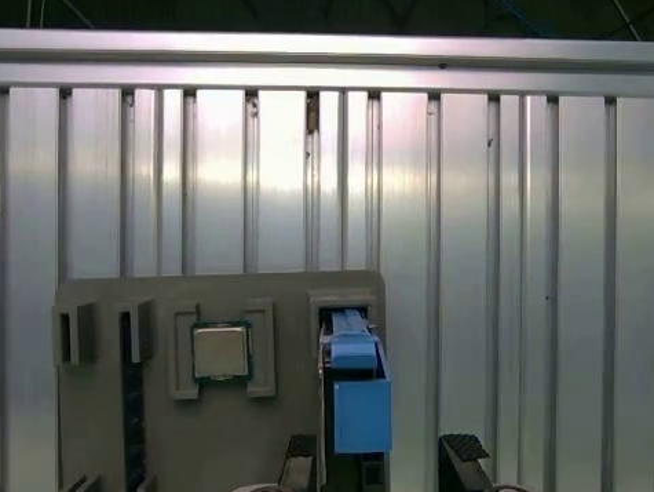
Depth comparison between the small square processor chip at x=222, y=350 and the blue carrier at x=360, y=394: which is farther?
small square processor chip
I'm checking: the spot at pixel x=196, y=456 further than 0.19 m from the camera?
Yes
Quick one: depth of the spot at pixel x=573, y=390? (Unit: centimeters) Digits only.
35.9
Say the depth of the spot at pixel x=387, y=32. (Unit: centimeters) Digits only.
118.6
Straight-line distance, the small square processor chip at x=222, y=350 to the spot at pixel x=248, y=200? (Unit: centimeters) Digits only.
9.9
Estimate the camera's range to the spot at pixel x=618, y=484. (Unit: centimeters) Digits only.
35.8
